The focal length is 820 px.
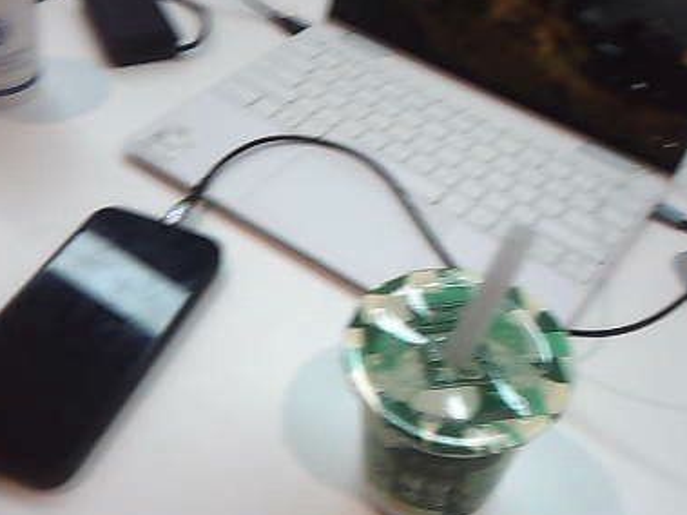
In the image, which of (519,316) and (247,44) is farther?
(247,44)

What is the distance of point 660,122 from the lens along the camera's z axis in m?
0.539

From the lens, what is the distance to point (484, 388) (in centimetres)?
30.4

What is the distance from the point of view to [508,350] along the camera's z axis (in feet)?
1.043

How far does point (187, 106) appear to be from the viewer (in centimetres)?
56.7

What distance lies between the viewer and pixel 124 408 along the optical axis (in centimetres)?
40.1

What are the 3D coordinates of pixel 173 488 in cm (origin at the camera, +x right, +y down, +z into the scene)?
(-7.7, 10.4, 37.2)

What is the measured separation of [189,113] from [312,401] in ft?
0.792

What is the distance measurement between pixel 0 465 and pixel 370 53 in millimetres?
393

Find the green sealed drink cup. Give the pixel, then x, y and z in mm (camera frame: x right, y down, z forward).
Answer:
(446,401), at (38, 53, 299)

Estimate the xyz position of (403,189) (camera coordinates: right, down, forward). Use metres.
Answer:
(0.038, -0.043, 0.519)

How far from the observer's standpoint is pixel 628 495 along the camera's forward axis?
38.0cm

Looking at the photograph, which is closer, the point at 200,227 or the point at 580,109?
the point at 200,227

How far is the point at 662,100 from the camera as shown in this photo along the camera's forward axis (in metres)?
0.536

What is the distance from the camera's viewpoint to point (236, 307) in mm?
452

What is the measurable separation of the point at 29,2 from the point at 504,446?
0.414 meters

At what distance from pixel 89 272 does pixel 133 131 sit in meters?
0.140

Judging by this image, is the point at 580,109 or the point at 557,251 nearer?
the point at 557,251
